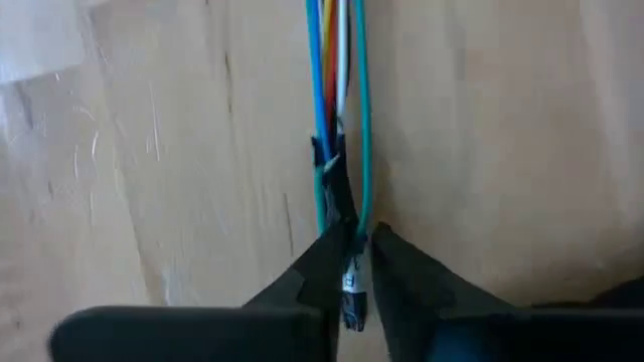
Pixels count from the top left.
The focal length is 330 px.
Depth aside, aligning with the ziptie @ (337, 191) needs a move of 0.006 m to the left and 0.017 m up.
